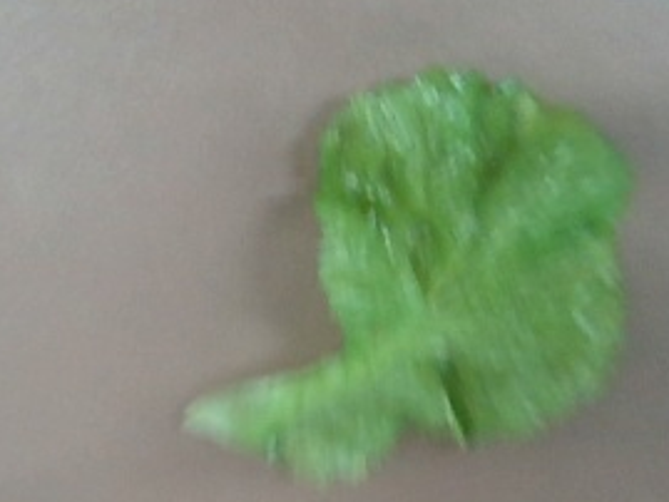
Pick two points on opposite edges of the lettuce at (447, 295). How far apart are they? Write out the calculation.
True size ≈ 14.6 cm
Edges: (355, 480), (544, 102)
Size in pixels = √((544 - 355)² + (480 - 102)²) = 423 px
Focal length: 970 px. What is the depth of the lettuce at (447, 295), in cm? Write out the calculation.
Depth = focal length × true size / size in pixels = 970 × 14.6 / 423 = 33.5 cm
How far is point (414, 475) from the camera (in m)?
0.357
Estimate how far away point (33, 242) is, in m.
0.324
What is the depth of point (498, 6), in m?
0.315
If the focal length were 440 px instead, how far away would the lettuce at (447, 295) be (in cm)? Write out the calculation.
Depth = focal length × true size / size in pixels = 440 × 14.6 / 423 = 15.2 cm
